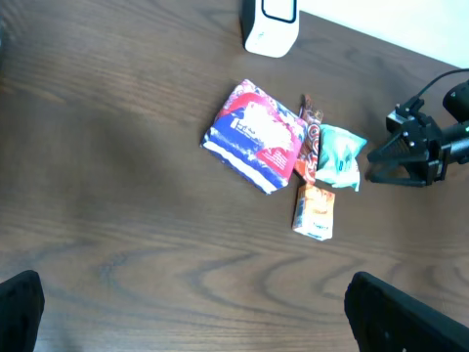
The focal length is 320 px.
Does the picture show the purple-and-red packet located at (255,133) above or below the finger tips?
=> In the picture, the purple-and-red packet located at (255,133) is above the finger tips.
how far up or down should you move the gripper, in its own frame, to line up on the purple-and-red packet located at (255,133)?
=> Shift 7.6 cm down.
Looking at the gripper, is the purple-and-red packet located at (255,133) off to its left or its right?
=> I'd say right.
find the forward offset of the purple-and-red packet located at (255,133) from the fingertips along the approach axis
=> About 37.4 cm, forward only.
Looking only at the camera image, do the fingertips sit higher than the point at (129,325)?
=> Yes.
